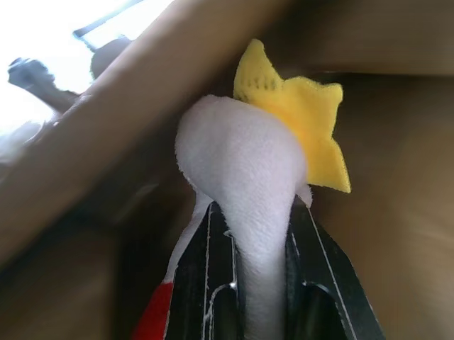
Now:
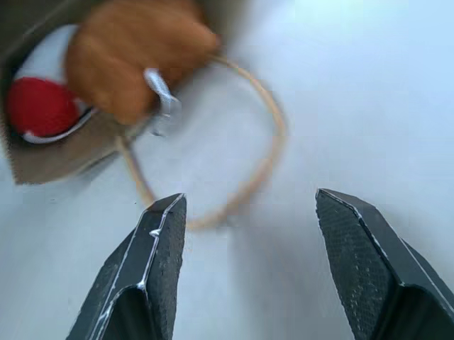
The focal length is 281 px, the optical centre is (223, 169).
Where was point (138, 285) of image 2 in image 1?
on the gripper
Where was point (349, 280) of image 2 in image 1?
on the gripper
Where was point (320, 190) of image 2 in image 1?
on the gripper
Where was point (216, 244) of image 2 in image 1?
out of view
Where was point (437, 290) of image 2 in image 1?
on the gripper
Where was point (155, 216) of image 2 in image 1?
on the gripper
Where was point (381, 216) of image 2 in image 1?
on the gripper
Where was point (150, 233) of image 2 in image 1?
on the gripper
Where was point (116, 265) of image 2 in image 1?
on the gripper
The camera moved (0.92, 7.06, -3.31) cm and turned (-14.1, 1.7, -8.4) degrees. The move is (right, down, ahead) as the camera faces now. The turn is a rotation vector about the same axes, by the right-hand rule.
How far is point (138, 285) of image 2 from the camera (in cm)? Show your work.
In image 1: it moves with the camera, so can't triangulate
Estimated depth ≈ 5.8 cm
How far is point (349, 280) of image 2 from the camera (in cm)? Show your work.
In image 1: it moves with the camera, so can't triangulate
Estimated depth ≈ 7.5 cm
